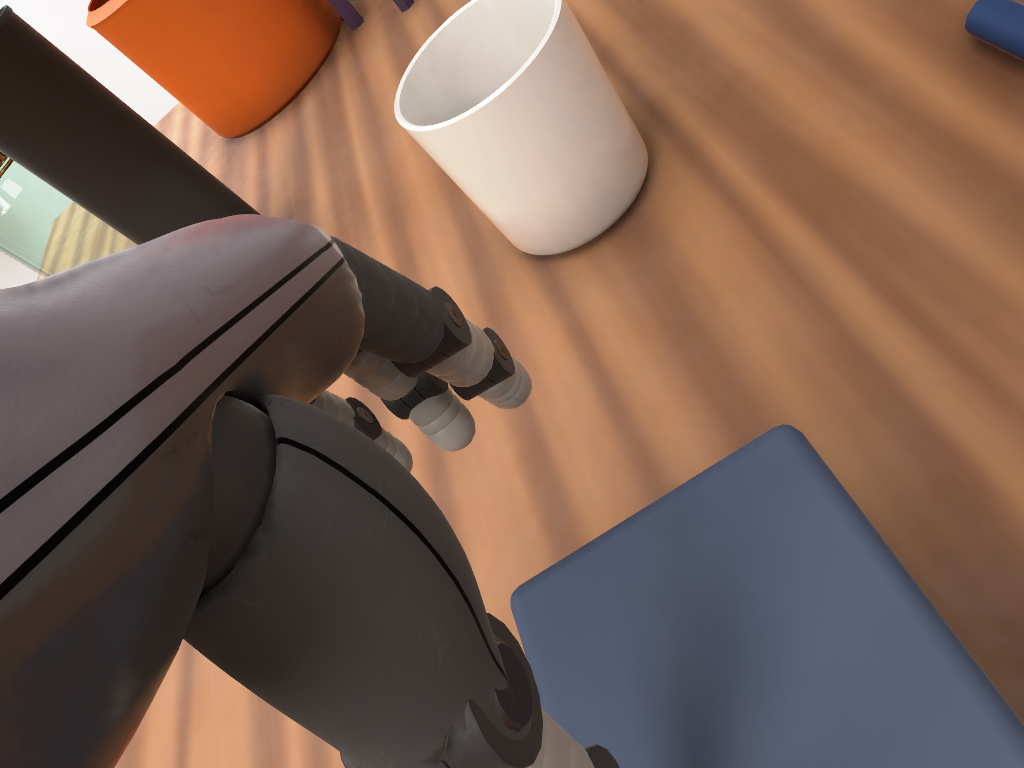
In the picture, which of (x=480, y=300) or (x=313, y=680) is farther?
(x=480, y=300)

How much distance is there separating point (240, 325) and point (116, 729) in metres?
0.043

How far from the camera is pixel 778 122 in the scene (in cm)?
33.4

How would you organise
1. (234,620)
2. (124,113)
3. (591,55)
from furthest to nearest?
(124,113)
(591,55)
(234,620)

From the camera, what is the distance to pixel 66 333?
6.2 centimetres

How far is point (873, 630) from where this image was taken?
148 millimetres

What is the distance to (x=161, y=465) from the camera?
0.203 feet

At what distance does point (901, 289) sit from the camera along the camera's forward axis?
0.262 meters

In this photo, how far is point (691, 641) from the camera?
166 millimetres

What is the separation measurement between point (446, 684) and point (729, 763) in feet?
0.304

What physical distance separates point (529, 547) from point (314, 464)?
0.749ft

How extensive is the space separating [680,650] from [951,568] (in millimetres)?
99

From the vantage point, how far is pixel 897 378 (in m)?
0.247

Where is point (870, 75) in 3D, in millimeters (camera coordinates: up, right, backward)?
(134, 155, -318)

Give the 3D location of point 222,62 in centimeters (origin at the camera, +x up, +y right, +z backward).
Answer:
(28.5, -25.7, -65.0)

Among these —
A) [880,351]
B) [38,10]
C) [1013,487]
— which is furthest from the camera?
[38,10]

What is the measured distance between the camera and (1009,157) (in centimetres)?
26.3

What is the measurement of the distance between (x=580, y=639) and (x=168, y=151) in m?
0.435

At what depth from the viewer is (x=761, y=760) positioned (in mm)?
147

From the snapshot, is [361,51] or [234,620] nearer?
[234,620]

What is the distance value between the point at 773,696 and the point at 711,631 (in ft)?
0.061

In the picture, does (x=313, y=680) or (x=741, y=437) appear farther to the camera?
(x=741, y=437)

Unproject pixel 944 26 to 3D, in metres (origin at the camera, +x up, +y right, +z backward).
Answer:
(0.150, 0.182, -0.308)
